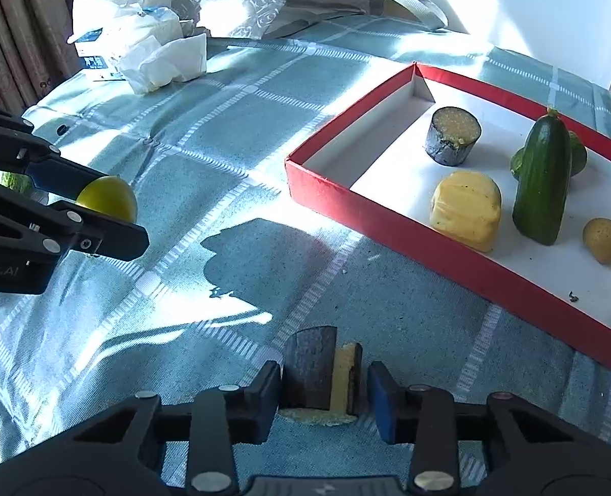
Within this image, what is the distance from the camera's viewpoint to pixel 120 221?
0.16 meters

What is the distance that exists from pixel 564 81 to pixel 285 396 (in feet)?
1.53

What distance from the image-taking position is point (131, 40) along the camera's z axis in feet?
1.24

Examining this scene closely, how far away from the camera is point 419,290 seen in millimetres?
195

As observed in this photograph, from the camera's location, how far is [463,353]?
0.17m

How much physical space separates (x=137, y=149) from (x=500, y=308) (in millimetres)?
307

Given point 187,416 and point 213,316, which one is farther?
point 213,316

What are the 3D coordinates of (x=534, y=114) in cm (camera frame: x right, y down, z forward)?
(19.0, -11.8, 26.5)

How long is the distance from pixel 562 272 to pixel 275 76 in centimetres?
31.7

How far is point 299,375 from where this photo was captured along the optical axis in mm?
125

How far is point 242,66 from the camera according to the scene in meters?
0.39

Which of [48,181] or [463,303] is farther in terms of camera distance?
[463,303]

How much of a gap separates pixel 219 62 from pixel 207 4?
0.412 feet

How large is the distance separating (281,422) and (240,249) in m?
0.11

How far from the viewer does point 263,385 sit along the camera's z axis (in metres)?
0.10

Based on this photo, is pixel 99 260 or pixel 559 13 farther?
pixel 559 13

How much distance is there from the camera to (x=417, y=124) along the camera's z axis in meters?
0.29

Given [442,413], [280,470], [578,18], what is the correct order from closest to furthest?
1. [442,413]
2. [280,470]
3. [578,18]

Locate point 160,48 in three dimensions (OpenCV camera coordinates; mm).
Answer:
(-151, -209, 335)

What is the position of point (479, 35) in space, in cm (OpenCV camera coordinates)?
(31.1, -39.9, 56.6)

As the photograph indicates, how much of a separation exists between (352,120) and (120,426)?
244 millimetres

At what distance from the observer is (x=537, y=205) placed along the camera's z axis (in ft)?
0.64

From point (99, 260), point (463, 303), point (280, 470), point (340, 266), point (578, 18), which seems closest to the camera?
point (280, 470)
